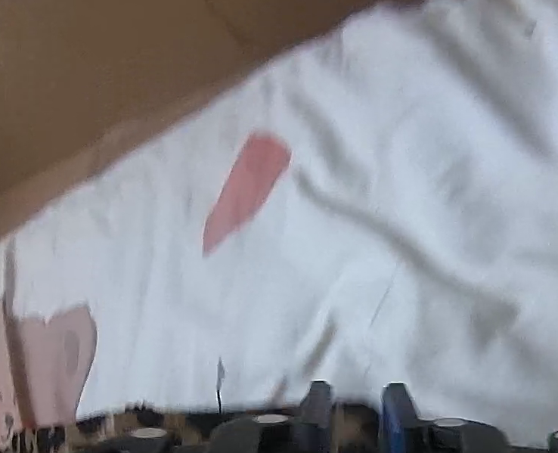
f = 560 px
Question: What distance separates the point at (4, 355) from the camera?
Answer: About 41.4 centimetres from the camera.

Question: What distance separates the point at (544, 259) from the camera?
Answer: About 18.9 centimetres from the camera.

Question: What distance separates the point at (185, 361) from the camera?
Answer: About 28.6 centimetres from the camera.

Question: What distance separates the point at (553, 125) from the camera?
Answer: About 20.9 centimetres from the camera.

